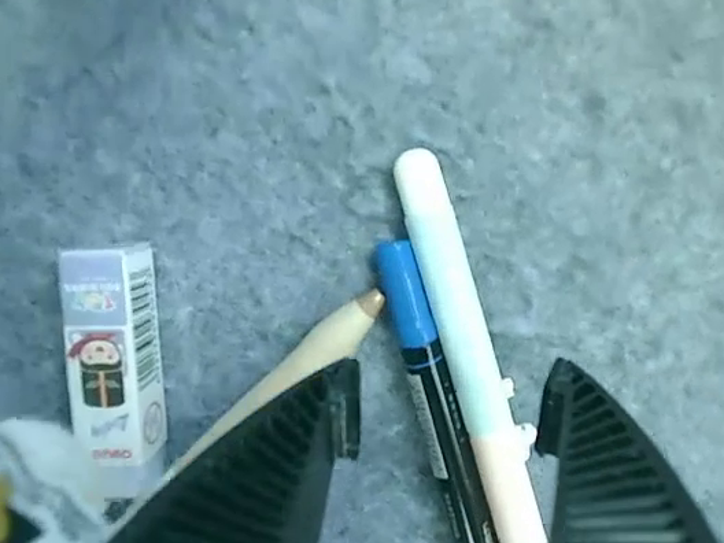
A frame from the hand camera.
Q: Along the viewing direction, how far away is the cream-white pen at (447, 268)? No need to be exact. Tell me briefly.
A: Depth: 0.15 m.
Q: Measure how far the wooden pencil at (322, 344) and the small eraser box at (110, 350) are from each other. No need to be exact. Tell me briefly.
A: Around 0.05 m.
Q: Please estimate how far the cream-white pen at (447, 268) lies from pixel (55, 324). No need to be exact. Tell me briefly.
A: Around 0.10 m, point to point.
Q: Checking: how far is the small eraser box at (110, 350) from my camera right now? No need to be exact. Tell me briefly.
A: Close to 0.15 m.
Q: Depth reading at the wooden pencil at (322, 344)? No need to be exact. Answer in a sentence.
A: I'd say 0.15 m.
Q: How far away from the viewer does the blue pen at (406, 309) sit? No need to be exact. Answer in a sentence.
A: It's about 0.15 m away.
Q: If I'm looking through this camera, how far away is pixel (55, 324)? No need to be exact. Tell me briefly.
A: Maybe 0.16 m.
